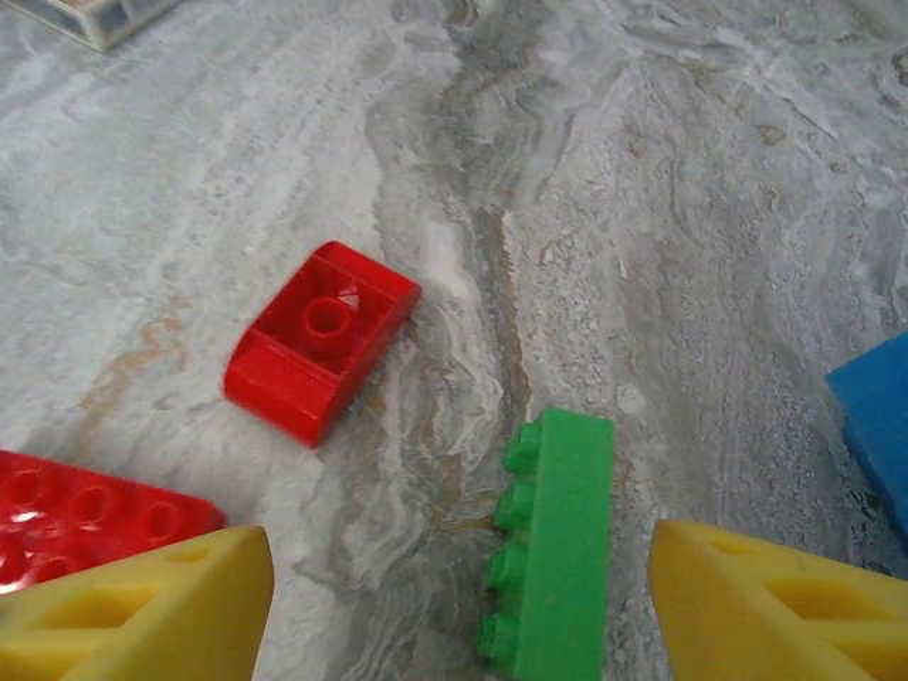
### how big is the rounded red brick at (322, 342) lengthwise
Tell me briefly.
Estimated 6 cm.

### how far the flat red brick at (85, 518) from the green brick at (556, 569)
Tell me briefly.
Looks like 11 cm.

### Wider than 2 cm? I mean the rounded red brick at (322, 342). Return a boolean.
true

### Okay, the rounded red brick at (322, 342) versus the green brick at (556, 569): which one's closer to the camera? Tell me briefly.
Closer: the green brick

